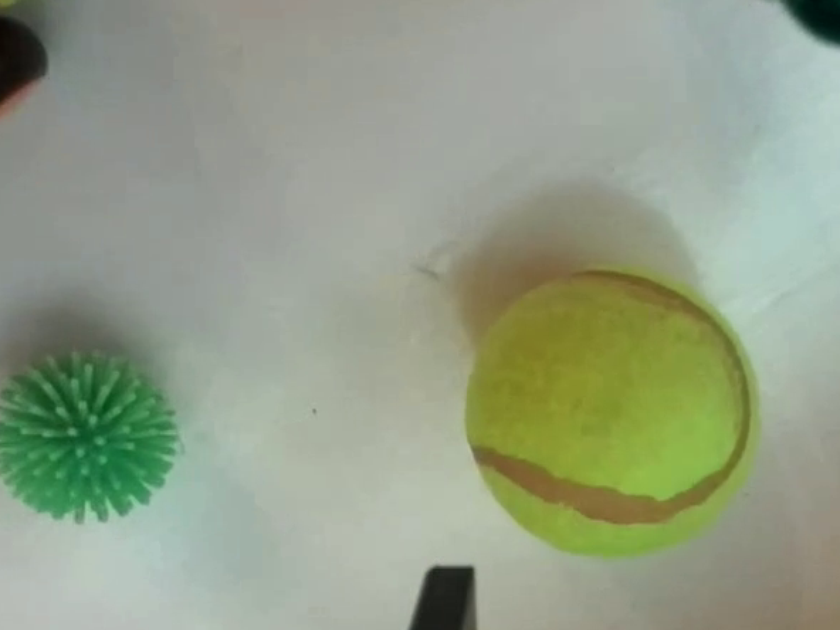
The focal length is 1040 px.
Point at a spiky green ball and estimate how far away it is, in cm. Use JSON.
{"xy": [81, 427], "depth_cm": 22.2}
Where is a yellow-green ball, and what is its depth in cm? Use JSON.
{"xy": [610, 420], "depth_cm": 19.3}
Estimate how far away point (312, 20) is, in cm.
20.7
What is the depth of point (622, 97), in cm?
22.0
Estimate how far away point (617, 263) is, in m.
0.239
